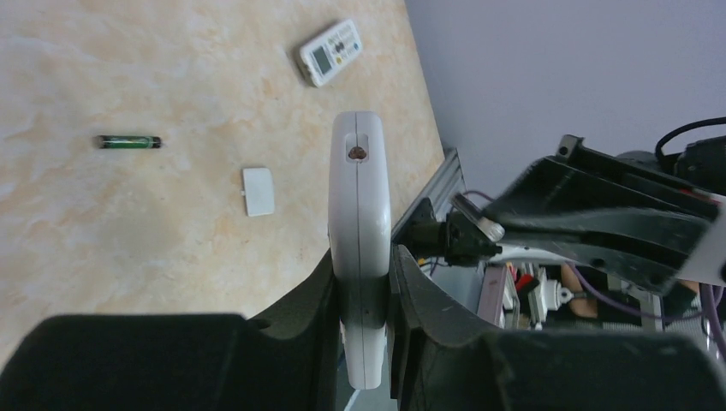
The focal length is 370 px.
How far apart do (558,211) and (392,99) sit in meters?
0.466

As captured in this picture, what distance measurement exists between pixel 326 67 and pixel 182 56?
0.180 meters

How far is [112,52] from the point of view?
0.917 ft

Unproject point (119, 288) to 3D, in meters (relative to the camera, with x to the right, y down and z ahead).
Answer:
(-0.188, 0.063, 0.275)

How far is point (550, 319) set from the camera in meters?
1.448

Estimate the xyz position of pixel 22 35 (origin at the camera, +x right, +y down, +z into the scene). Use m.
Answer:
(-0.223, -0.110, 0.237)

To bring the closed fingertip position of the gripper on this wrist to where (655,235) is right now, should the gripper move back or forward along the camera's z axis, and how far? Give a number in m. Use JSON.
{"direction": "forward", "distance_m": 0.063}

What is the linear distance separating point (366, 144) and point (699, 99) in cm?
77.0

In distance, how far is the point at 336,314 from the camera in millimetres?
119

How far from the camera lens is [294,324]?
0.077 meters

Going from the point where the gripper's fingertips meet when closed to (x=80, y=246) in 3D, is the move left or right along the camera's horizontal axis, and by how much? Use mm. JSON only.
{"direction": "left", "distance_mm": 202}

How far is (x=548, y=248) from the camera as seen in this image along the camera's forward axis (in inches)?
8.70

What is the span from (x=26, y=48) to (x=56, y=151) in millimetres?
67

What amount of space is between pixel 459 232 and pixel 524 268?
2.556 feet

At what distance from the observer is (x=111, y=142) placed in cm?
27.0

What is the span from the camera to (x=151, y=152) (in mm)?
300

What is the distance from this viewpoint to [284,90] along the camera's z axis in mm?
428

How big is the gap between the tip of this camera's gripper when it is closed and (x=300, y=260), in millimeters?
302

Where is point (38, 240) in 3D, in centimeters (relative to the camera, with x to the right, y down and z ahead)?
(-21.5, 2.2, 23.8)

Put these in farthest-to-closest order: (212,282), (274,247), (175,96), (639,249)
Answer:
(274,247)
(212,282)
(175,96)
(639,249)

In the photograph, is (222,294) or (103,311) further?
(222,294)

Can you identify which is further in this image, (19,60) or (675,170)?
(675,170)

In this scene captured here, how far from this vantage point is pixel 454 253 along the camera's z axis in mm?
575

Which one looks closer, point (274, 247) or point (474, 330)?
point (474, 330)

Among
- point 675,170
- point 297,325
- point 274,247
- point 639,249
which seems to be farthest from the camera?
point 274,247

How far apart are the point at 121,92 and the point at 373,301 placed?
278 millimetres

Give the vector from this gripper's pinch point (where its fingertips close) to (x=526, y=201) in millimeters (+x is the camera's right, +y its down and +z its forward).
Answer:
(97, -22, 79)
